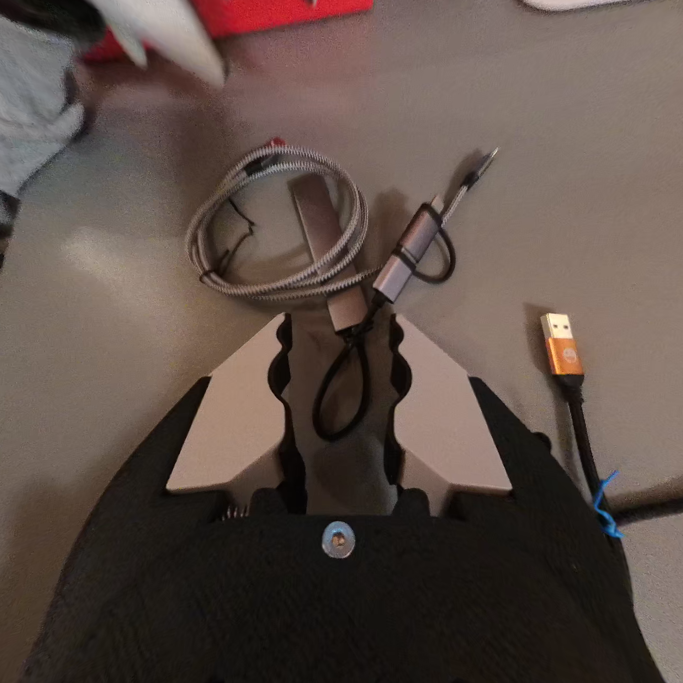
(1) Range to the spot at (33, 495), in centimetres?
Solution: 15.2 centimetres
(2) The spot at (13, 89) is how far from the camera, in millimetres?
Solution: 181 millimetres
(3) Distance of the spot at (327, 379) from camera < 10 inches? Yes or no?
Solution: yes
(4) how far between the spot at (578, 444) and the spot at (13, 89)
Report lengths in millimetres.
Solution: 375 millimetres
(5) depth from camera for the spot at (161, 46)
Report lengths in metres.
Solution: 0.092 metres
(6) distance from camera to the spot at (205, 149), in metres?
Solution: 0.210 metres
